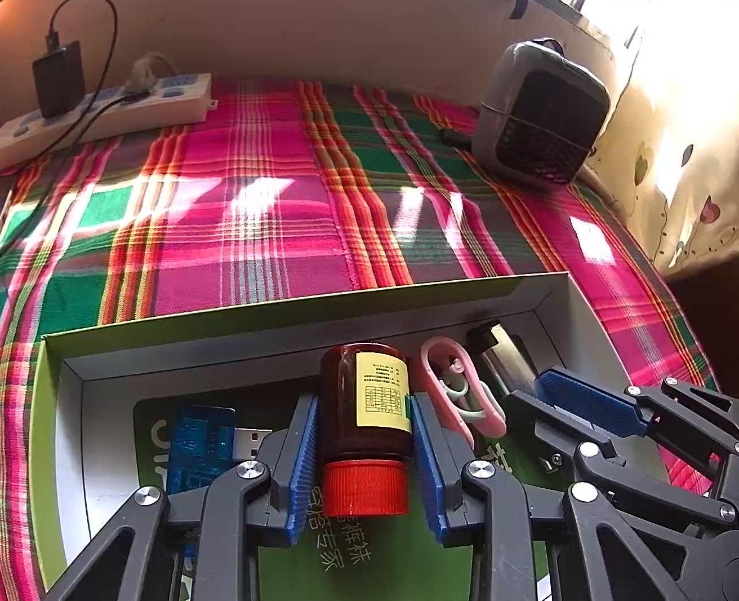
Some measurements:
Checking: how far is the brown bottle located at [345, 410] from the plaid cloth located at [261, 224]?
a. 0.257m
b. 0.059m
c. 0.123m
c.
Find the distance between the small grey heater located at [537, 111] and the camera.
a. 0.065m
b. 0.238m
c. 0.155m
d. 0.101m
b.
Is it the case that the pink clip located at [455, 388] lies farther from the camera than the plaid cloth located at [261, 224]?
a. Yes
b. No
b.
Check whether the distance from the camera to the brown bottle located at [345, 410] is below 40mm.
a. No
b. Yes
a.
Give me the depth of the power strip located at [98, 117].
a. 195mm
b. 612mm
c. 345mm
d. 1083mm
a.
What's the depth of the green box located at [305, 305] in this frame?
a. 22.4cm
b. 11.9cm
b.
